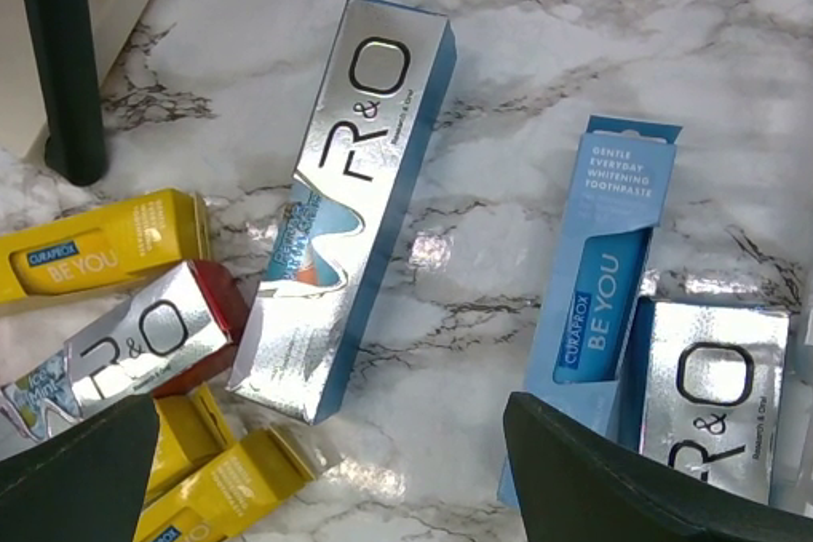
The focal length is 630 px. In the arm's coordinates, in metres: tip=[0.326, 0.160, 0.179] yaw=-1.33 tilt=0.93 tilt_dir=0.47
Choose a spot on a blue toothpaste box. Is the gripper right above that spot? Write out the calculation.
Blue toothpaste box: at (626, 155)
Where the gripper would land: (437, 374)
Error right in the picture ~ 0.083 m
Error up in the picture ~ 0.090 m
Picture right, in the arm's axes = (cos(yaw), sin(yaw)) = (cos(-1.33), sin(-1.33)) = (0.238, -0.971)
Picture up, in the arm's axes = (-sin(yaw), cos(yaw)) = (0.971, 0.238)
Move = error right * picture right + error up * picture up = 0.083 * (0.238, -0.971) + 0.090 * (0.971, 0.238) = (0.107, -0.059) m
Goal = tip + move = (0.326, 0.160) + (0.107, -0.059) = (0.433, 0.101) m
Distance to move = sqrt(0.107**2 + (-0.059)**2) = 0.122 m
Lined up (within 0.02 m)? 0.122 >= 0.02, so no
